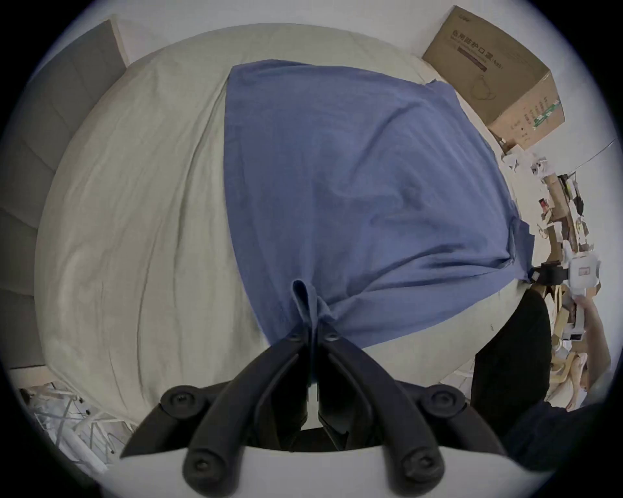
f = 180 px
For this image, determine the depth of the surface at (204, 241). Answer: 152 mm.
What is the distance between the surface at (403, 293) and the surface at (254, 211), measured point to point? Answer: 159 mm.
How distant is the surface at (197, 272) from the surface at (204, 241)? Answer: 30 mm.
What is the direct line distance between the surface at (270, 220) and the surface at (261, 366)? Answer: 121 mm.
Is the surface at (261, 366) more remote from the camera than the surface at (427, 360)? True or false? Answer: False.
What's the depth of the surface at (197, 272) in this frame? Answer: 145 mm.
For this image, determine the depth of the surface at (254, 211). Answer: 159 mm.
